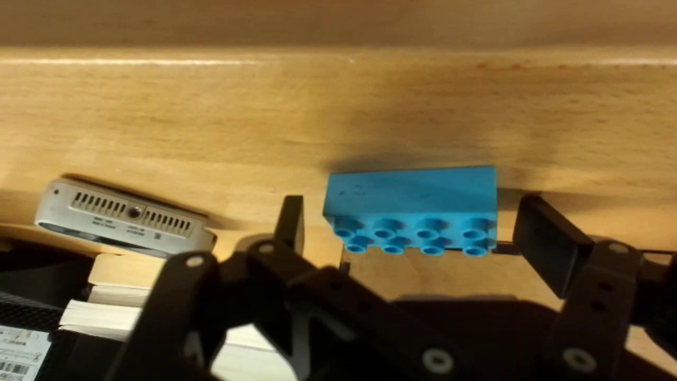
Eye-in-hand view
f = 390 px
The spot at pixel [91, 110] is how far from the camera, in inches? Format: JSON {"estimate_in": 5.7}
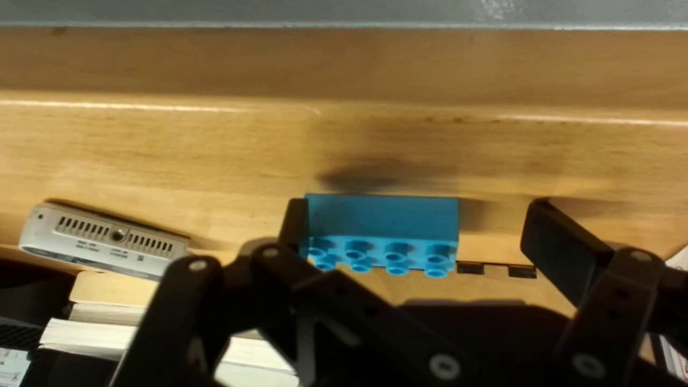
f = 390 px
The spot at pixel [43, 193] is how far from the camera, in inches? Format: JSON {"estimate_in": 7.9}
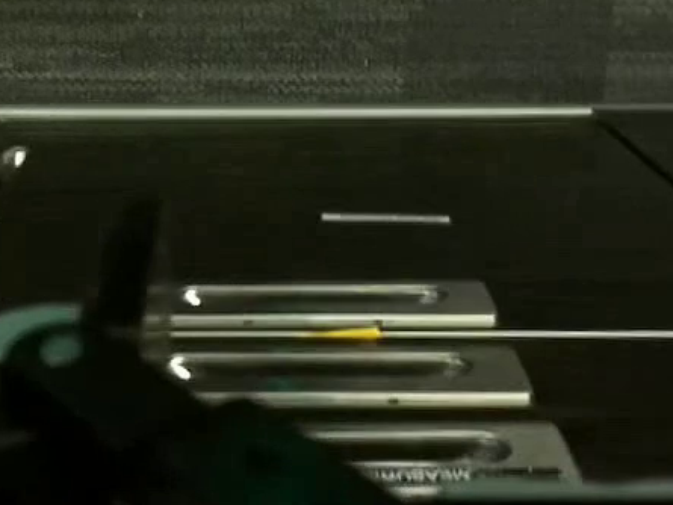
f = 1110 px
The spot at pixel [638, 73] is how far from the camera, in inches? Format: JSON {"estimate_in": 52.9}
